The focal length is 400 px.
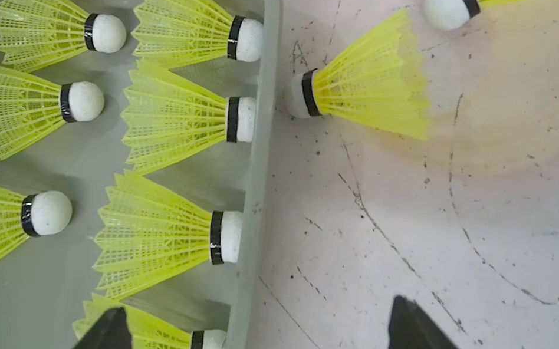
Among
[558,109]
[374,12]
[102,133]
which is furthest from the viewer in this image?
[102,133]

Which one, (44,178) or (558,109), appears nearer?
(558,109)

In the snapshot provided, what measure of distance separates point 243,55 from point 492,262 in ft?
0.56

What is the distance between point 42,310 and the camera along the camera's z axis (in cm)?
26.3

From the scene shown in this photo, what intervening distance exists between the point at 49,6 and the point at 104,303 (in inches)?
7.21

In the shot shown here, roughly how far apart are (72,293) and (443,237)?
0.22m

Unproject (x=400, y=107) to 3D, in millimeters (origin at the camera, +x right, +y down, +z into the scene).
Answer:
(55, -30, 185)

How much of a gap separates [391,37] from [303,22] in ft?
0.29

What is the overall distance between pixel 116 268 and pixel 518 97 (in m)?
0.23

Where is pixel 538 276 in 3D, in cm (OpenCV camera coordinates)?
(12.4, 4.3, 21.0)

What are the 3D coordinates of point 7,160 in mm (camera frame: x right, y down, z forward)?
(-204, -11, 287)

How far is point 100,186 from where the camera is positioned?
0.27 meters

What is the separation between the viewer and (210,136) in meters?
0.23

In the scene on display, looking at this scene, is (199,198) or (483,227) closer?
(483,227)

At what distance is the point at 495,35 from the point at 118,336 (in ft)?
0.77

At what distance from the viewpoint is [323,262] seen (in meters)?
0.23

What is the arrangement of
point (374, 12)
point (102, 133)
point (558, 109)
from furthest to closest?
point (102, 133)
point (374, 12)
point (558, 109)

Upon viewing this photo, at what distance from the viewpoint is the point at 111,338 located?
8.9 cm

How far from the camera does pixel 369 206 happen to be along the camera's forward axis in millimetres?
230

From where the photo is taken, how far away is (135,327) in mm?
208

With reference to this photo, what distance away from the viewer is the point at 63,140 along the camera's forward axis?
0.914ft

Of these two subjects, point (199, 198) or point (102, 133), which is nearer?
point (199, 198)

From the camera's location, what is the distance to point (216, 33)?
23.2 centimetres
